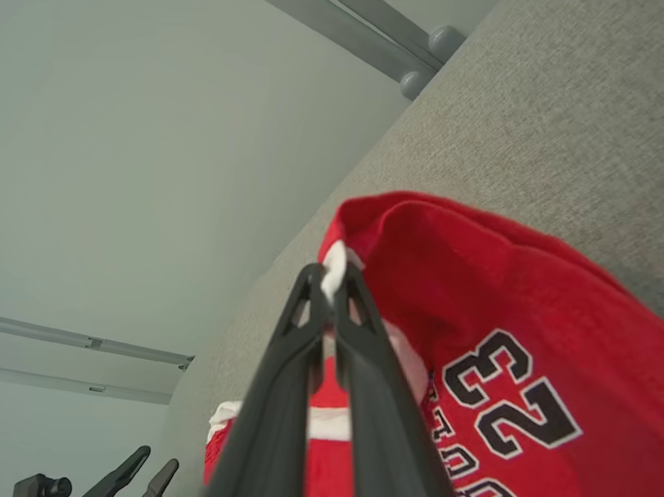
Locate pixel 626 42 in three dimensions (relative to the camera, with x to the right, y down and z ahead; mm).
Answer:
(130, -92, 178)

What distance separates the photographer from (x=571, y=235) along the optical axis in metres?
0.167

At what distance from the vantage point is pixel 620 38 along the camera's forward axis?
182 millimetres

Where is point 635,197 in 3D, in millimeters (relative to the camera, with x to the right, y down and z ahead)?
(112, -19, 151)

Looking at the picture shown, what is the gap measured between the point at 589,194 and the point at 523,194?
3.3 cm

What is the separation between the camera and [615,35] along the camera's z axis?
7.26 inches

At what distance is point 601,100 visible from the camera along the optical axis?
0.178 meters

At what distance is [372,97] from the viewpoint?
21.87 inches

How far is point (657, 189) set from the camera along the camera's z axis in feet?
0.478

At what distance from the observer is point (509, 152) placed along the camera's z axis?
21.5 cm

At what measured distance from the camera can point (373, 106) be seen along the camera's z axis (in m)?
0.565

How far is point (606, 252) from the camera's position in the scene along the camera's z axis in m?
0.153

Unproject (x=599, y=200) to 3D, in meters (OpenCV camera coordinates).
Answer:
(0.106, -0.019, 0.163)
